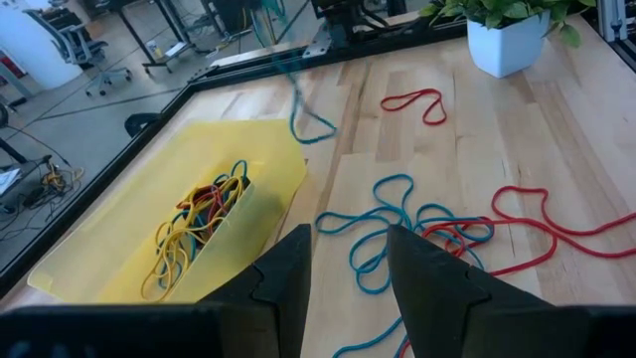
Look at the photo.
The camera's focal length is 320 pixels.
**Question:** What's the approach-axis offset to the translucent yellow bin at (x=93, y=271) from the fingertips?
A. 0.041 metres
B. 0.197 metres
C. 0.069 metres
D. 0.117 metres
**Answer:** B

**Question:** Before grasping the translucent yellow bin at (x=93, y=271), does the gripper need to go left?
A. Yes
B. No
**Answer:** A

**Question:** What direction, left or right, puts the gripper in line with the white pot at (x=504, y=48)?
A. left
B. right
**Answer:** B

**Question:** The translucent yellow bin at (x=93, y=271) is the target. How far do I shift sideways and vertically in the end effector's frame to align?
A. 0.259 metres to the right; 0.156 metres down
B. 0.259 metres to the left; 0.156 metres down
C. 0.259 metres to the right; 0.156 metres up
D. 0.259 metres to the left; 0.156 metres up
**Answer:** B

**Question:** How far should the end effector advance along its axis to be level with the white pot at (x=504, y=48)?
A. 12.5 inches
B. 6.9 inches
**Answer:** A

